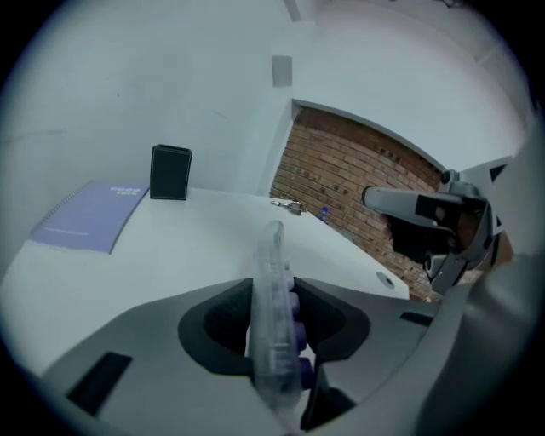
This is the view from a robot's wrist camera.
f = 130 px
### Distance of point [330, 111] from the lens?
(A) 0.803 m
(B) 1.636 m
A

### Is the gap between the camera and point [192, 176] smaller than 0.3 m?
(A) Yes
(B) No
B

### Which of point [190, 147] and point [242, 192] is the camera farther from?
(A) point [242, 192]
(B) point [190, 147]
A

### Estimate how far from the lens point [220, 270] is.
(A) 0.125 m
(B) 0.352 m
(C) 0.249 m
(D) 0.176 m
D

